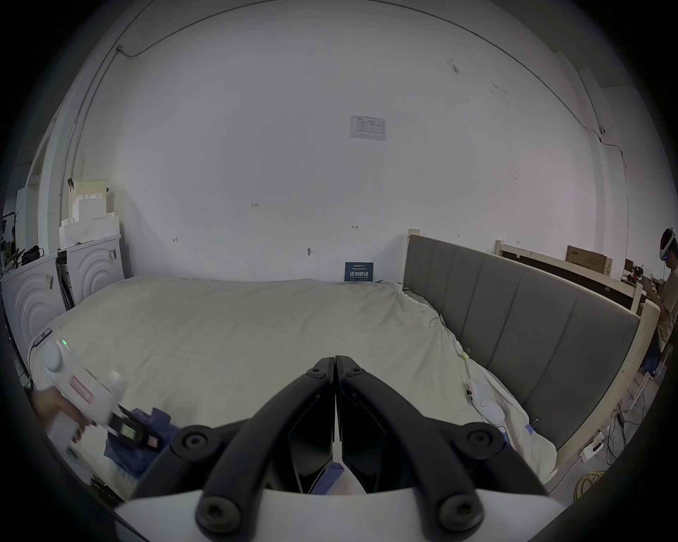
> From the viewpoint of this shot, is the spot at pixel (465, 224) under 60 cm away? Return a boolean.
false
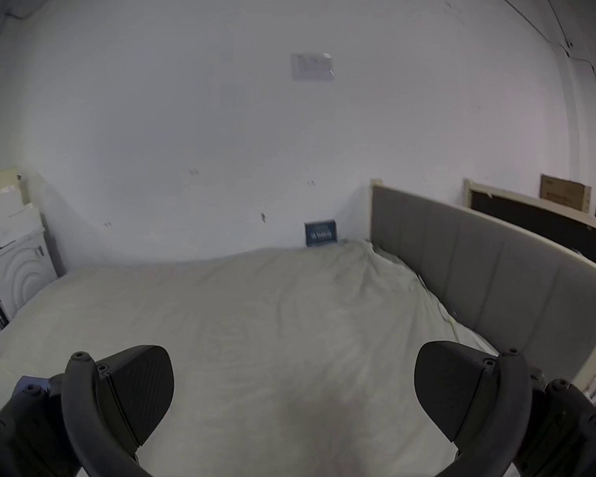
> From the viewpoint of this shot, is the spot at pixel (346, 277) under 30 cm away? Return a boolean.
false
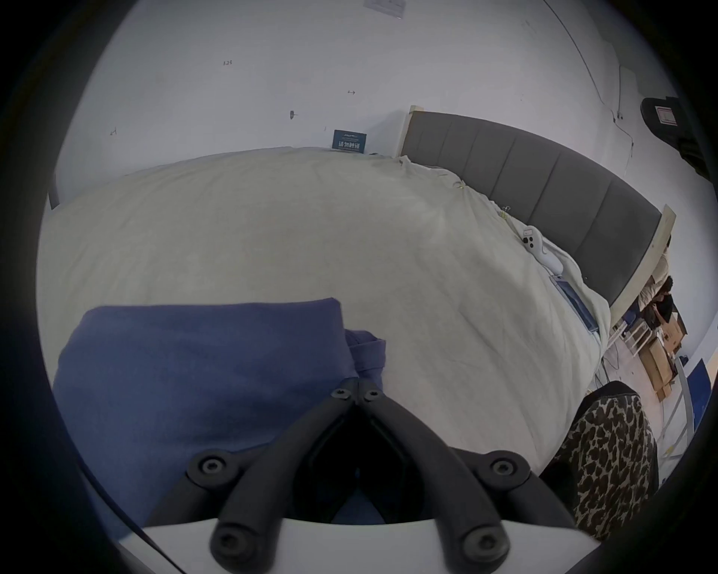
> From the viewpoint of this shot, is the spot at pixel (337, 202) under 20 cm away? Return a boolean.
false
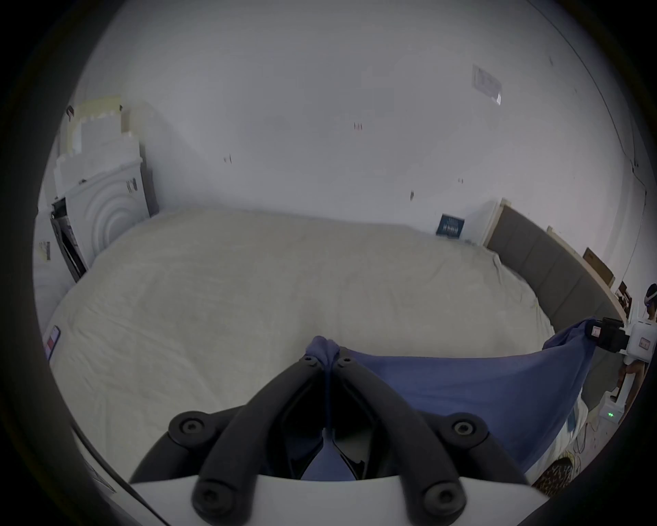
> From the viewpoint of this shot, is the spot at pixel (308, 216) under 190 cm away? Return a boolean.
true
